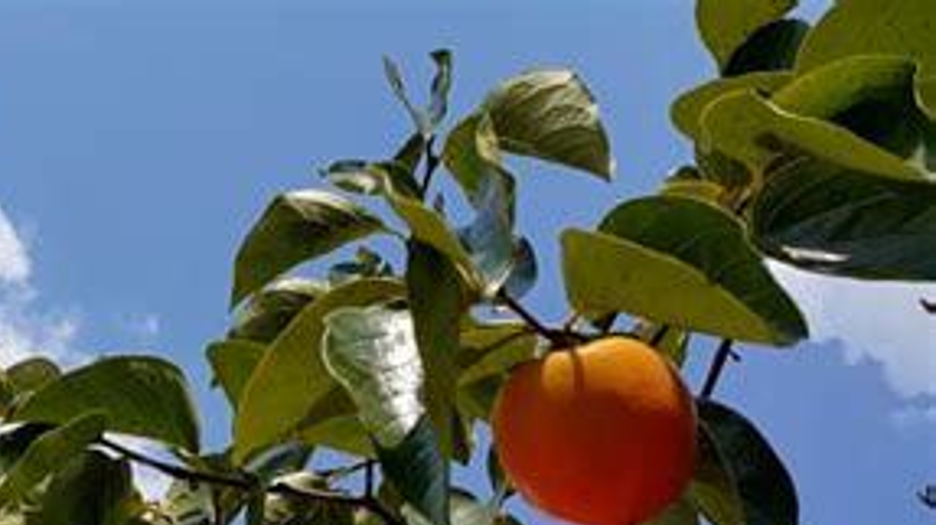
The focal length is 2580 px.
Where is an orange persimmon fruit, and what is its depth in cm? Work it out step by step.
Pixel: (598, 432)
Opposite edges: (494, 415), (693, 448)
Size in the image = √((693 - 494)² + (448 - 415)²) = 202 px
Actual size ≈ 7.4 cm
Depth = focal length × actual size / size in the image = 2580 × 7.4 / 202 = 94.5 cm
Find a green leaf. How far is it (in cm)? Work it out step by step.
Pixel: (679, 272)
Opposite edges: (562, 236), (800, 311)
Size in the image = √((800 - 562)² + (311 - 236)²) = 250 px
Actual size ≈ 8.9 cm
Depth = focal length × actual size / size in the image = 2580 × 8.9 / 250 = 91.8 cm
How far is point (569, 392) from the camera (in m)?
0.940
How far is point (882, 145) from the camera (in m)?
0.928
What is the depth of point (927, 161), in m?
0.928
